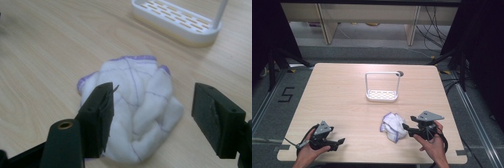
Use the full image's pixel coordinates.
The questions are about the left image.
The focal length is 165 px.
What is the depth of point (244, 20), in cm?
29.4
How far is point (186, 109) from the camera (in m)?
0.20
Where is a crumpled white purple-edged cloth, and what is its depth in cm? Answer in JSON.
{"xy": [136, 102], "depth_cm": 16.1}
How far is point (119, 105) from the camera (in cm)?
15.6
